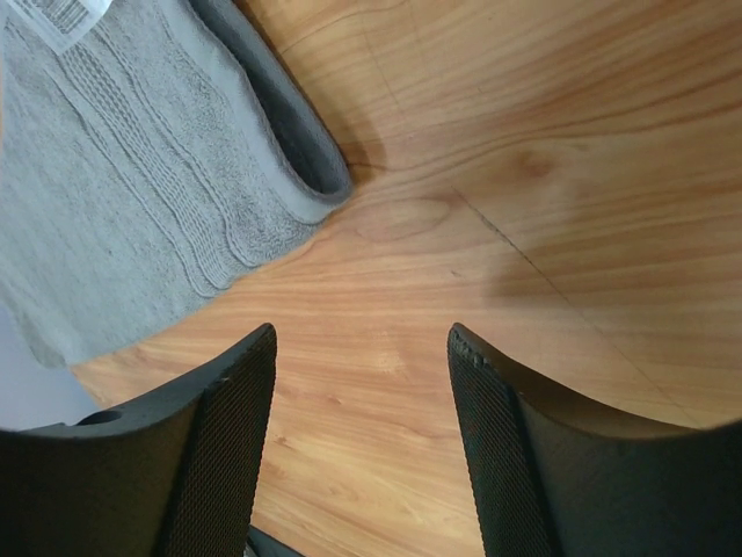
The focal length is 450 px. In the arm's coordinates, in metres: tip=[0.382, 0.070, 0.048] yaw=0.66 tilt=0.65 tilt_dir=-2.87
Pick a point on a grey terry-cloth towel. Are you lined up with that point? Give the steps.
Grey terry-cloth towel: at (168, 161)
Going straight down, the gripper lands at: (415, 286)
Gap right in the image ~ -0.135 m
Gap up in the image ~ 0.021 m
Image right, in the arm's axes = (cos(yaw), sin(yaw)) = (cos(0.66), sin(0.66)) = (0.790, 0.613)
Image up, in the arm's axes = (-sin(yaw), cos(yaw)) = (-0.613, 0.790)
Move = gap right * image right + gap up * image up = -0.135 * (0.790, 0.613) + 0.021 * (-0.613, 0.790) = (-0.120, -0.066) m
Target = tip + move = (0.382, 0.070) + (-0.120, -0.066) = (0.262, 0.004) m
Distance to move = sqrt((-0.120)**2 + (-0.066)**2) = 0.137 m
Lined up (within 0.02 m)? 0.137 >= 0.02, so no
